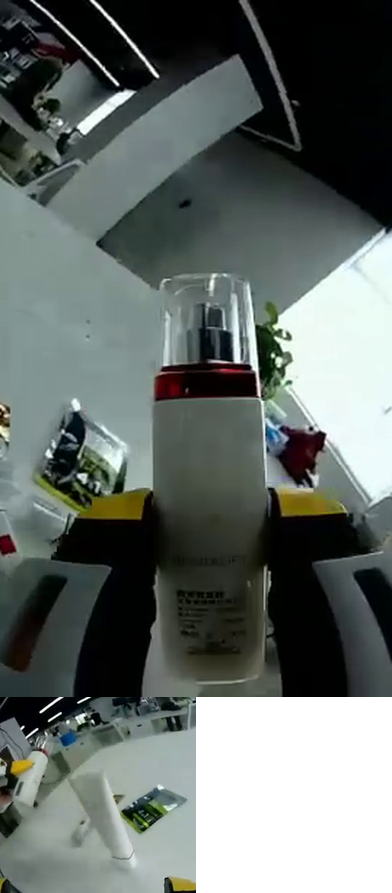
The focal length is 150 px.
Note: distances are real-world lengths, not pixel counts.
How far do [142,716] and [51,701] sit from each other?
3586mm

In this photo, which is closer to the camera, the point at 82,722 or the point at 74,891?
the point at 74,891

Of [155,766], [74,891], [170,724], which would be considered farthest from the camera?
[170,724]

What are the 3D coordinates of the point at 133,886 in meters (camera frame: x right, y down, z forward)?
(0.064, 0.155, 0.225)

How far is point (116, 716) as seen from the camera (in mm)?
5166

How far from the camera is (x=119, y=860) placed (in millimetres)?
256

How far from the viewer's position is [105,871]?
280 mm

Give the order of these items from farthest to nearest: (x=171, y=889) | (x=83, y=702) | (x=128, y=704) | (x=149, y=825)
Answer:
(x=83, y=702) → (x=128, y=704) → (x=149, y=825) → (x=171, y=889)

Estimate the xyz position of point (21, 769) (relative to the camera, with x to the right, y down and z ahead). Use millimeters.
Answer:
(-152, -56, 278)

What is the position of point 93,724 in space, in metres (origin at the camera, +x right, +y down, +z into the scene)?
(-0.125, -2.763, 5.510)

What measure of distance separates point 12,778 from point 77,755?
112.29 inches

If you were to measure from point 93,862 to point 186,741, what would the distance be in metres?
0.78

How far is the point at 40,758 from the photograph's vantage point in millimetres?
309

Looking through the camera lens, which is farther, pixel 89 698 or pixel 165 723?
pixel 89 698

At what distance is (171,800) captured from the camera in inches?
14.54

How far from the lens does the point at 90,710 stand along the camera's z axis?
5227 mm

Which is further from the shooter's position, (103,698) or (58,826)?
(103,698)

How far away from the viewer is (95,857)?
323mm

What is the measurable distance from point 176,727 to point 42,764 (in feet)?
15.21

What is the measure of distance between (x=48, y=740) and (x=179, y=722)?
14.828ft

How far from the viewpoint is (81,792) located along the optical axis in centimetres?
21.1

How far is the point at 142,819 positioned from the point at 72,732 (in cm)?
320.0

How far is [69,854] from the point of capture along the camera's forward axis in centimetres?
36.2
